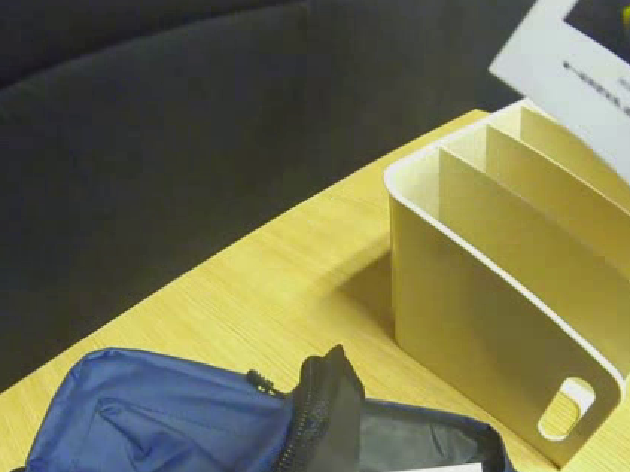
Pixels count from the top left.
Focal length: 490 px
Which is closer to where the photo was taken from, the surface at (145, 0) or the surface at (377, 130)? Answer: The surface at (145, 0)
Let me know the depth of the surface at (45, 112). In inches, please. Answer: 13.2 in
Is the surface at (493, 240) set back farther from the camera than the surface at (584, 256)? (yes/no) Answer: Yes
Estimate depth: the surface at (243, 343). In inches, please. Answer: 19.0 in
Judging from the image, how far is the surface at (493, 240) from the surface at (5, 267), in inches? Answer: 17.7 in
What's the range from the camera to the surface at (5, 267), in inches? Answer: 14.9 in
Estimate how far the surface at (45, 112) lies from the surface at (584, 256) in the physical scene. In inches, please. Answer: 17.5 in
